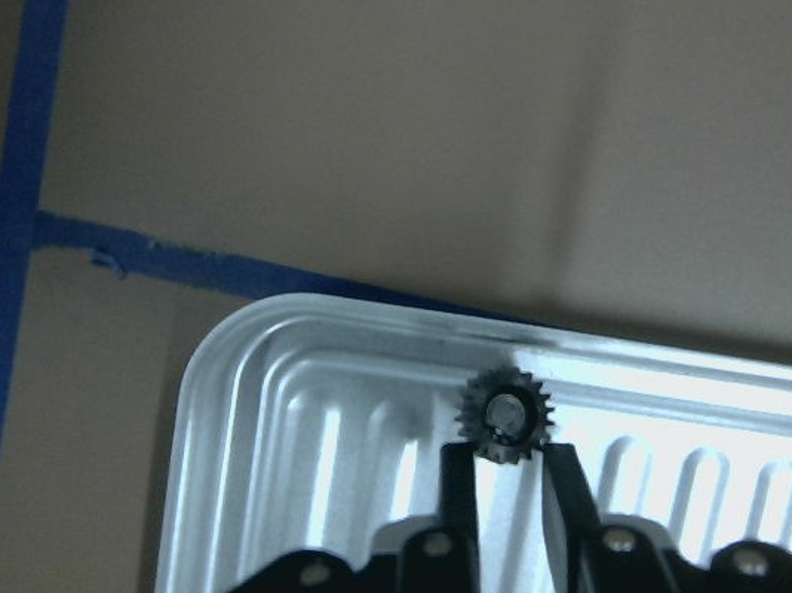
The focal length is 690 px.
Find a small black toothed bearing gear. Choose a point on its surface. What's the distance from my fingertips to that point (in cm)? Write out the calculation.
Where the fingertips would meet: at (507, 486), depth ≈ 16.0 cm
Small black toothed bearing gear: at (505, 412), depth ≈ 16.3 cm
Ahead = object depth − fingertip depth = 16.3 − 16.0 = 0.3 cm
Right of the fingertips ≈ 0.0 cm
Down from the fingertips ≈ -1.6 cm
Total distance = √(ahead² + right² + down²) = √(0.3² + 0.0² + (-1.6)²) = 1.6 cm
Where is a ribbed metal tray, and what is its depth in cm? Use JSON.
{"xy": [321, 401], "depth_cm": 17.1}
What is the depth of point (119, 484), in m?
0.175
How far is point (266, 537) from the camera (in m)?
0.175
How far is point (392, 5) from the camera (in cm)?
16.3
